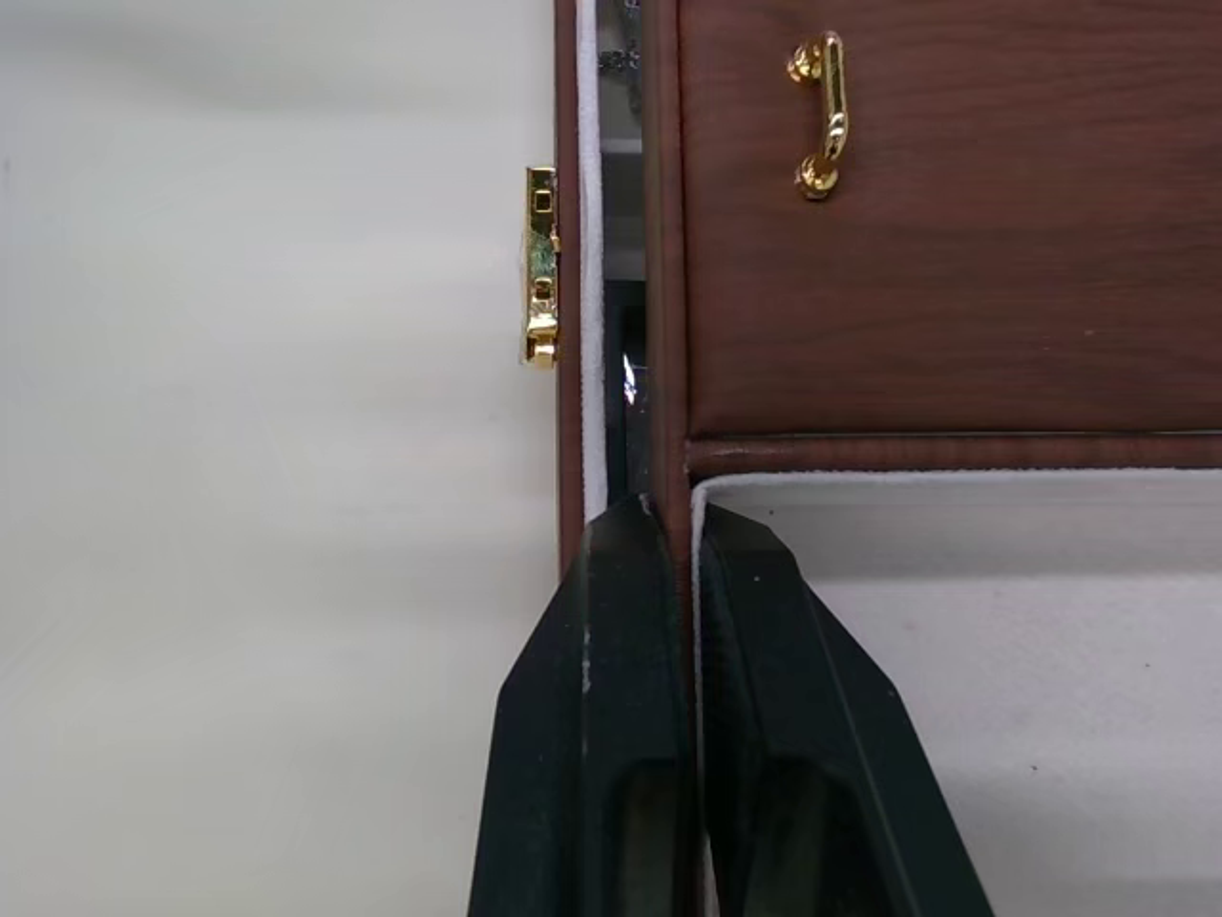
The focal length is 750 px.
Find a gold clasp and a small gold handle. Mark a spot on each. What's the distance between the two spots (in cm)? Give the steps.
Gold clasp: pixel (541, 325), depth ~ 11.0 cm
Small gold handle: pixel (816, 62), depth ~ 9.4 cm
Offset across the image ~ 4.7 cm
Depth offset = 11.0 - 9.4 = 1.6 cm
Straight-line distance = sqrt(offset across the image**2 + depth offset**2) = sqrt(4.7**2 + 1.6**2) = 5.0 cm
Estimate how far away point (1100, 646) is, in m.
0.108
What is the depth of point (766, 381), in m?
0.089
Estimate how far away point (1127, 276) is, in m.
0.093
